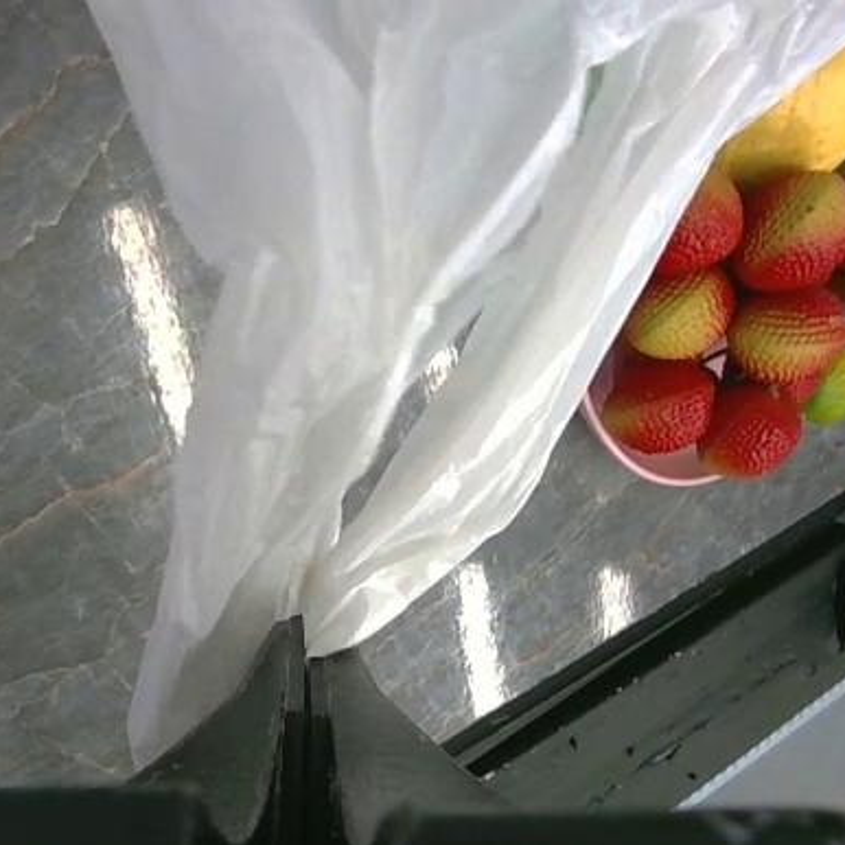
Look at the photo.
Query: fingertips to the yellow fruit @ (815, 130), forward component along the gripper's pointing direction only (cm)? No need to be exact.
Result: 19
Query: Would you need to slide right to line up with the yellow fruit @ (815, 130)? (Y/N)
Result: Y
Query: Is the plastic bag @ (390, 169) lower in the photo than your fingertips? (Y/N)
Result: N
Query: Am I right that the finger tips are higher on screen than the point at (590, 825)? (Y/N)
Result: Y
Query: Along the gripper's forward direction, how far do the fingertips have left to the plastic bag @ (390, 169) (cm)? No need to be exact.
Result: 5
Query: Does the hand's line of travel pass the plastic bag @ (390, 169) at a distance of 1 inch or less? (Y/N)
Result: N
